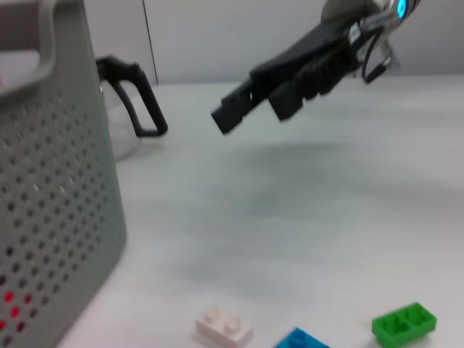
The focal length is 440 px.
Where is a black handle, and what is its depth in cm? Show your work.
Position in the image: (113, 70)
Opposite edges: (110, 56), (160, 135)
Span in the image = √((160 - 110)² + (135 - 56)²) = 93 px
Physical span ≈ 10.5 cm
Depth = focal length · physical span / span in the image = 440 · 10.5 / 93 = 49.7 cm
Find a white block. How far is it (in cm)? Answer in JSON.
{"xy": [222, 326], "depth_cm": 25.8}
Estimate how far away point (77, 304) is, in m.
0.280
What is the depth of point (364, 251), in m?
0.322
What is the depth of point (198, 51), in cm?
85.8
